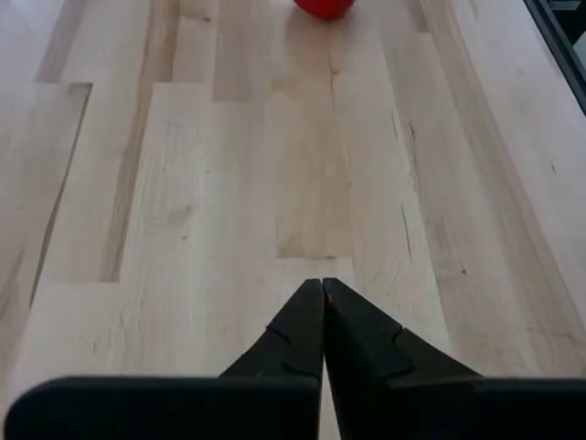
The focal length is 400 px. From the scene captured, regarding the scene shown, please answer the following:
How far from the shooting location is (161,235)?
9.04 inches

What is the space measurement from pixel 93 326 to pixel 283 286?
10.1cm

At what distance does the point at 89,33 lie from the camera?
31.3 cm

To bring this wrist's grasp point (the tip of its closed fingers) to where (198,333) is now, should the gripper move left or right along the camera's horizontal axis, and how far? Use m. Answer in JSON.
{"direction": "left", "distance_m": 0.057}

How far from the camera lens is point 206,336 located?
0.20 metres

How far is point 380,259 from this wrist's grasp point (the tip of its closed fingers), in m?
0.13

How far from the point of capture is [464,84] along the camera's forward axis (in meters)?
0.30

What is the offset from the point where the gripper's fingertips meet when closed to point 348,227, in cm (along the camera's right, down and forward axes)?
(2.5, -1.5, 12.8)

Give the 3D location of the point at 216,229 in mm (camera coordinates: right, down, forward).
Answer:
(-45, 5, 233)

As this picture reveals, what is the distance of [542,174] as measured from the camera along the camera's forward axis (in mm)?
265

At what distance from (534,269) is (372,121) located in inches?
5.45

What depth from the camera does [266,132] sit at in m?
0.27

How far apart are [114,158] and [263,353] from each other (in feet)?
0.75

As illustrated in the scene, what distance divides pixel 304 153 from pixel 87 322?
0.534ft

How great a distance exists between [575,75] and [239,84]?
0.866 ft

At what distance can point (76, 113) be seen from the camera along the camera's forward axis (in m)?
0.27

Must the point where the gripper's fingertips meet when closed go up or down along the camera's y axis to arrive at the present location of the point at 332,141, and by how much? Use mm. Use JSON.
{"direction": "up", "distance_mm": 73}

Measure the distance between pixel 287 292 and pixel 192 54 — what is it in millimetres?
206

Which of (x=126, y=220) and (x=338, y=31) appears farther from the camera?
(x=338, y=31)

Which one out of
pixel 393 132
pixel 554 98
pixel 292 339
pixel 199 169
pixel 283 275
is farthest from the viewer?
pixel 554 98

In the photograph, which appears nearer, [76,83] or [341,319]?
[341,319]

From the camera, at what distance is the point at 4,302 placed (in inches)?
8.09

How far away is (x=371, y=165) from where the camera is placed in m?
0.26

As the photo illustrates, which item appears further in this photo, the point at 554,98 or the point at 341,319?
the point at 554,98

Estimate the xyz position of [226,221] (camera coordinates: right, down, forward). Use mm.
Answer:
(-40, 1, 236)

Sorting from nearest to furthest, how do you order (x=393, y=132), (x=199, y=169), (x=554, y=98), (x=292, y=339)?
1. (x=292, y=339)
2. (x=199, y=169)
3. (x=393, y=132)
4. (x=554, y=98)

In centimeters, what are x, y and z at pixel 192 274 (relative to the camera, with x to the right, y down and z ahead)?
(-5.6, 3.0, 21.9)
